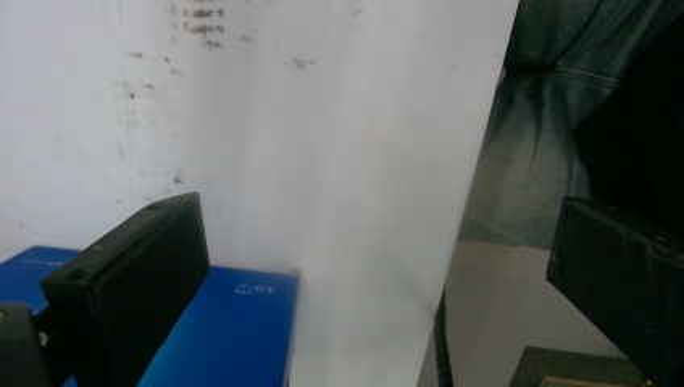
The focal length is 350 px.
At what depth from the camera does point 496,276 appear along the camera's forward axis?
3.722 ft

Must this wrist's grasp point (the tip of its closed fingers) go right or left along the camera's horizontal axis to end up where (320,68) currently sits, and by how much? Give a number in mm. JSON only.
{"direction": "left", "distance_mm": 27}

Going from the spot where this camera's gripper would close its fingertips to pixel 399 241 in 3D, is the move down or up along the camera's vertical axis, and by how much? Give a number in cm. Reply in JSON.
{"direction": "down", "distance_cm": 3.7}

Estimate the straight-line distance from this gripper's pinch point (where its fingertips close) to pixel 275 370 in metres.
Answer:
0.17

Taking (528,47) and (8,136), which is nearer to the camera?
(8,136)

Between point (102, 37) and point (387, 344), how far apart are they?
37.6 cm

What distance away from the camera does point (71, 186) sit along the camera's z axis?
0.30 m

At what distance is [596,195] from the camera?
40.8 cm

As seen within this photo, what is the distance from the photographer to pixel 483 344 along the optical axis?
1214mm

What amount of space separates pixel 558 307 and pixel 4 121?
56.09 inches

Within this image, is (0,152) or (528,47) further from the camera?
(528,47)

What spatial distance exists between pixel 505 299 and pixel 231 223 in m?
1.11

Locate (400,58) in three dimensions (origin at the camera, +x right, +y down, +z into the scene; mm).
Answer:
(46, -108, 278)

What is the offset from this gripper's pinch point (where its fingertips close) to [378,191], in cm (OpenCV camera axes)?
(2.2, -1.0, 20.0)

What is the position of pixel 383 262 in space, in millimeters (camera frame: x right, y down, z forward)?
(39, 65, 336)

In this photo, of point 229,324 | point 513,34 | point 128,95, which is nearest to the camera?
point 229,324

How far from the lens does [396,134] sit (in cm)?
29.8

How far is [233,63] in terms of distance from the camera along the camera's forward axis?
0.28m

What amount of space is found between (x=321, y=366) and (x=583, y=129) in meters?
0.40

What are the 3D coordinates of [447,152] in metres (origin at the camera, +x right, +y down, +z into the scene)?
(0.091, -0.036, 0.304)

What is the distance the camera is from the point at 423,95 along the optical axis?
288mm

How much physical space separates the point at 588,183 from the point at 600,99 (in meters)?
0.10

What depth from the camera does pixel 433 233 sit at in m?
0.33

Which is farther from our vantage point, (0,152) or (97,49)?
(0,152)

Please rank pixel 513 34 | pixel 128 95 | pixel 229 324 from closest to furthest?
pixel 229 324
pixel 128 95
pixel 513 34

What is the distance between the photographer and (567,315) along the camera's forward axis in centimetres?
119.3

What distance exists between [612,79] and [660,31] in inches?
2.22
